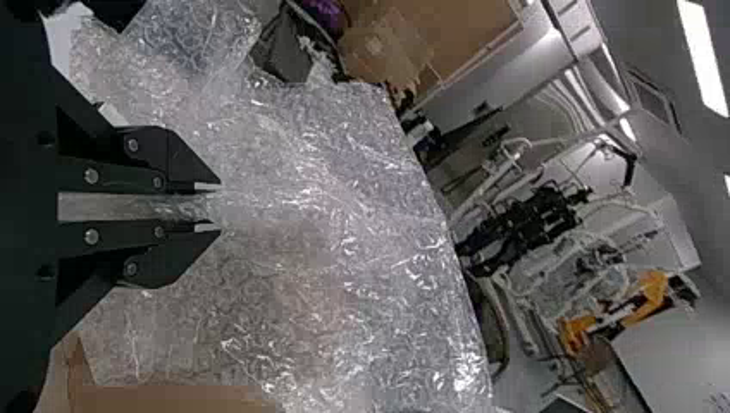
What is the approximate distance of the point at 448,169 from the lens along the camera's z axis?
4.955 meters

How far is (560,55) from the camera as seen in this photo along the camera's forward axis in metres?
4.761

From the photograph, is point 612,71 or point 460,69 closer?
point 460,69

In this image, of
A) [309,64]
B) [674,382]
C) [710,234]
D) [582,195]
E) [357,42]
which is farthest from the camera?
[674,382]

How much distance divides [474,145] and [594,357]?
269.7cm

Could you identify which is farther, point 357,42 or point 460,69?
point 460,69

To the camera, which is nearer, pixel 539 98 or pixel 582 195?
pixel 582 195

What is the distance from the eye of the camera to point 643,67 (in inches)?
164.52

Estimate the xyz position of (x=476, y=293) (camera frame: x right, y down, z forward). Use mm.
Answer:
(365, 308, 1295)

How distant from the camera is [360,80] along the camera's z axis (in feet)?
5.444

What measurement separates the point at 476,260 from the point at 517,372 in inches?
45.95

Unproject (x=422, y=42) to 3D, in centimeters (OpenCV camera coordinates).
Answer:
(24.0, -75.6, 173.0)

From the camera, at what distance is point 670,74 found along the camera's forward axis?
3809mm

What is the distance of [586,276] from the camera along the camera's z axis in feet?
11.573

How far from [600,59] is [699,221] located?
3.234 m

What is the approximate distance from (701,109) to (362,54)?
3.997 m

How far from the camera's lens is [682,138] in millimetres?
4421

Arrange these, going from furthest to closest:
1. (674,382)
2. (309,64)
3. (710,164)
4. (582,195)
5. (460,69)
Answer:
(674,382) → (710,164) → (460,69) → (582,195) → (309,64)

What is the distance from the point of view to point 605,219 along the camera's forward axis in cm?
555.1

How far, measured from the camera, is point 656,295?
201.40 inches

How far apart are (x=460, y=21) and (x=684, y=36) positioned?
1.923 metres

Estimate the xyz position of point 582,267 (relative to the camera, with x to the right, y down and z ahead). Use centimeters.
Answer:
(203.0, 60.3, 356.1)

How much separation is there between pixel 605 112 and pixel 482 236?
127.18 inches
